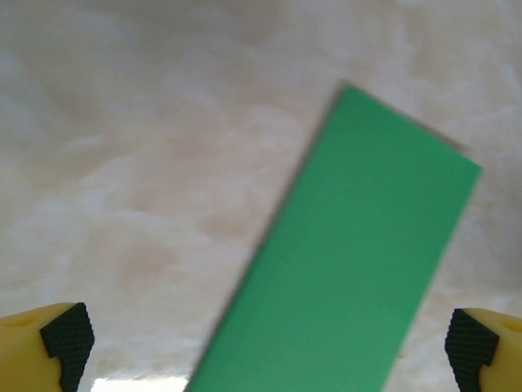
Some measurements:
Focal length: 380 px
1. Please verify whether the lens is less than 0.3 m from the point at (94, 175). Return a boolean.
True
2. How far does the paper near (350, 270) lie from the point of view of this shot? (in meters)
Around 0.211 m.
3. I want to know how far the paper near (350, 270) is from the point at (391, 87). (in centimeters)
Around 10.7 cm.
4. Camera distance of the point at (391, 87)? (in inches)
Around 8.4 in.
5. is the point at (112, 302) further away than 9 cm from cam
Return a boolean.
True
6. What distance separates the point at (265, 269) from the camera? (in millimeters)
Around 200 mm.
